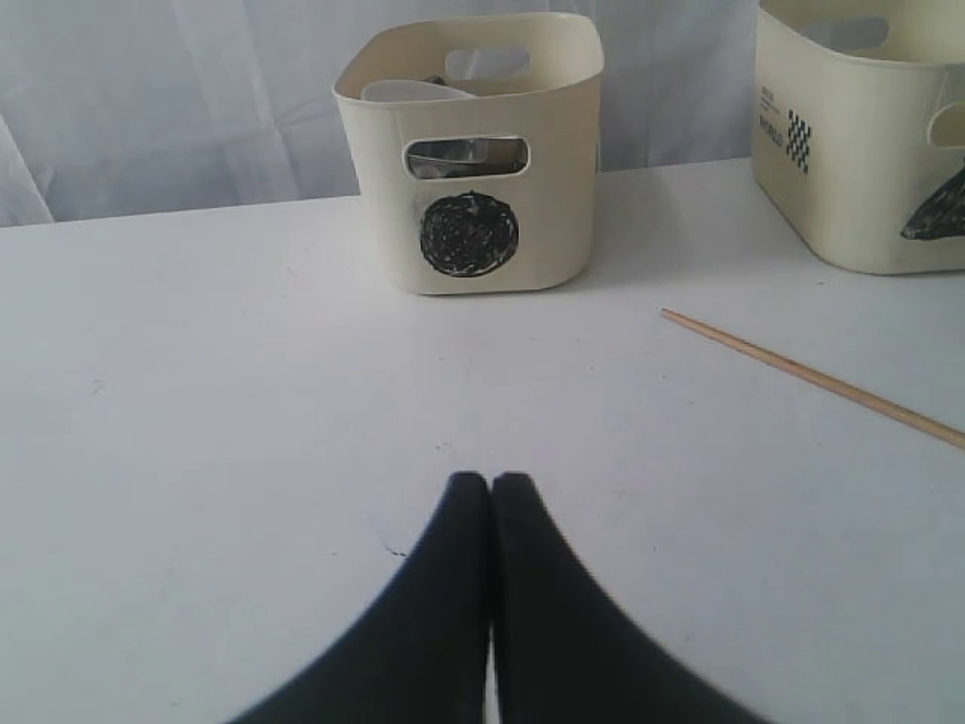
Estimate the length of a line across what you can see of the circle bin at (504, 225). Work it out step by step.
Physical span ~ 15.6 cm
Opposite edges: (355, 165), (597, 146)
Span in the image = sqrt((597 - 355)**2 + (165 - 146)**2) = 243 px
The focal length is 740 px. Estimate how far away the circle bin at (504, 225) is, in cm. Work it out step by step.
Distance = focal length * physical span / span in the image = 740 * 15.6 / 243 = 47.5 cm
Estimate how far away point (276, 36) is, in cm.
70.8
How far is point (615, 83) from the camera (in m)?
0.732
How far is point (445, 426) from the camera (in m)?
0.408
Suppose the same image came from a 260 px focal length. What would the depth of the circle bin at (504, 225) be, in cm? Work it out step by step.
Distance = focal length * physical span / span in the image = 260 * 15.6 / 243 = 16.7 cm
